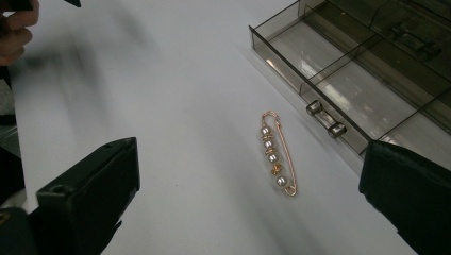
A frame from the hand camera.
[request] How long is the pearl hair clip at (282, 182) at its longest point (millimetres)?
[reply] That's around 75 mm.
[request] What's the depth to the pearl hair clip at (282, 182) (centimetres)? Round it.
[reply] It's about 18 cm away.
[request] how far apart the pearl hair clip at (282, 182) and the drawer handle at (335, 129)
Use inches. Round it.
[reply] Looks like 2 in.
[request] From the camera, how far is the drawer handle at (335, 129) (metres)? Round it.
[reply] It's 0.18 m away.
